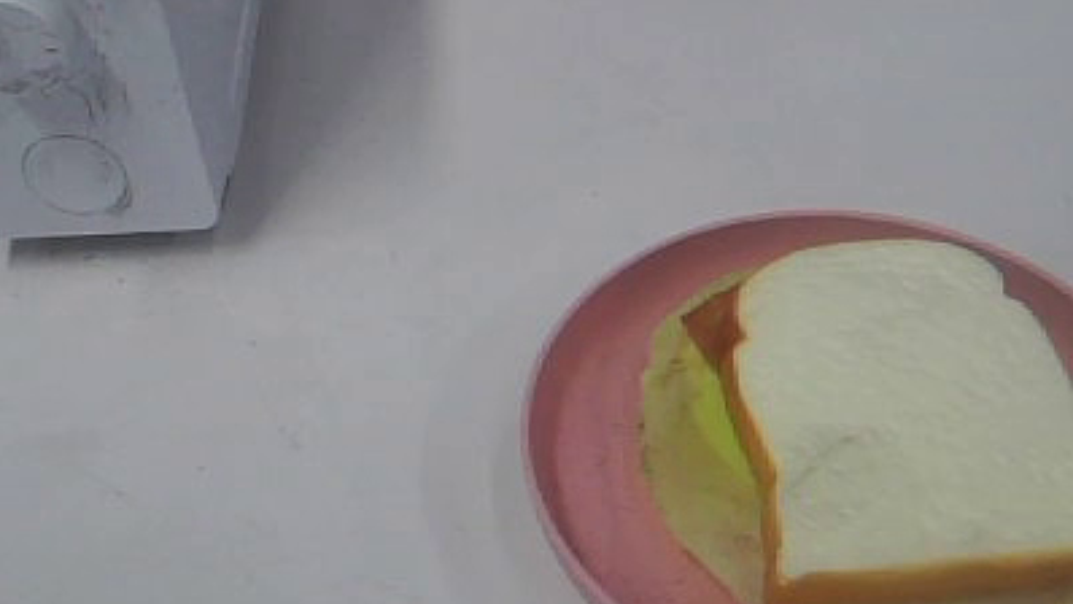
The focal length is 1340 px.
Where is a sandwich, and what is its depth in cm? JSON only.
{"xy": [877, 454], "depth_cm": 40.1}
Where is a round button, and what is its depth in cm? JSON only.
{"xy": [76, 176], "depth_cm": 49.4}
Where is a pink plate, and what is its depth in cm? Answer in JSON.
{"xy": [656, 597], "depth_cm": 42.3}
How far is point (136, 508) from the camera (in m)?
0.455
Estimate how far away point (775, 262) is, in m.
0.455
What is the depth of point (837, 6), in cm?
64.2
